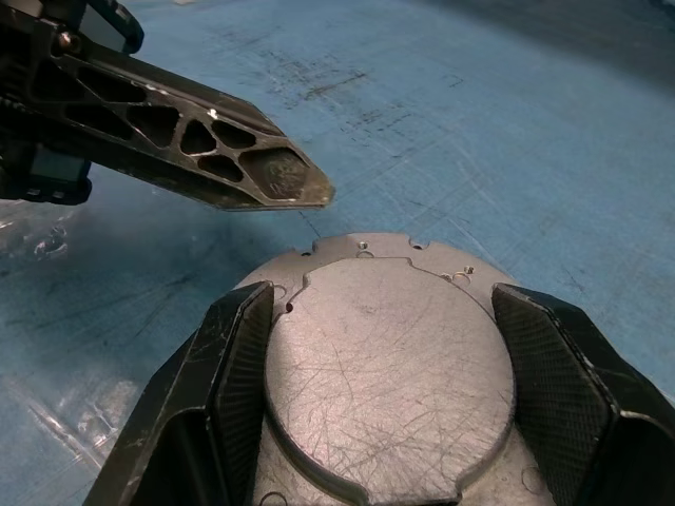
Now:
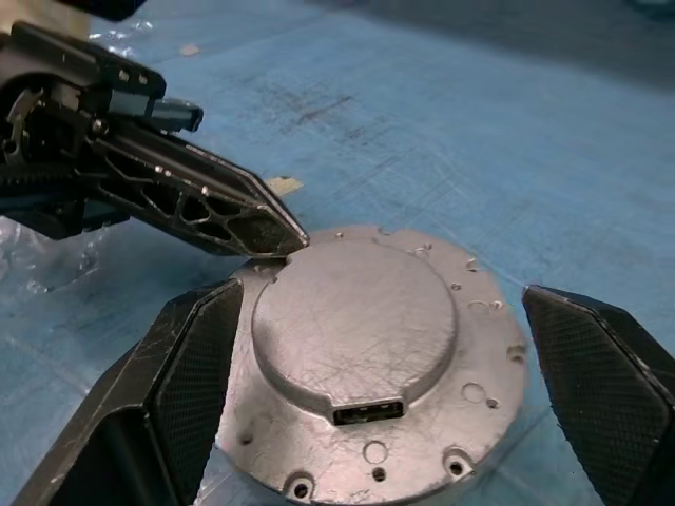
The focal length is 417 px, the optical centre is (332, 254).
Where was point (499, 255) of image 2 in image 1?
[528, 275]
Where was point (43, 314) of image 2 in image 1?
out of view
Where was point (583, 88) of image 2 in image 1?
[612, 91]
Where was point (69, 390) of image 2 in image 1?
[20, 409]
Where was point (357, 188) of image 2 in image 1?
[371, 180]
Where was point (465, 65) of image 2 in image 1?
[488, 52]
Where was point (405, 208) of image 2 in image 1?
[425, 209]
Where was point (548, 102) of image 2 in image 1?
[577, 104]
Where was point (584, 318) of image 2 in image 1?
on the gripper
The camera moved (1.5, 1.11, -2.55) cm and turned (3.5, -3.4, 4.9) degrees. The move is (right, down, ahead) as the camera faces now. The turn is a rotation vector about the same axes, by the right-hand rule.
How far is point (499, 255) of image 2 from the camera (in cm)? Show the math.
Match in image 1: (528, 275)
Lens distortion: small
Corrected for the turn = (528, 275) rotated by (-3.5, 3.4, -4.9) degrees = (562, 283)
Shift in x = 562 - 499 = 63 px
Pixels from centre = 562 - 332 = 230 px
Depth = (focal length * move right - pixels from centre * move ahead) / shift = (417 * 1.5 - 230 * (-2.55)) / 63 = (625.5 - (-586.5)) / 63 = 1212 / 63 = 19.2 cm
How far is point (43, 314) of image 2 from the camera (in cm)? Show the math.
Match in image 1: out of view, so can't triangulate
Estimated depth: about 17.6 cm
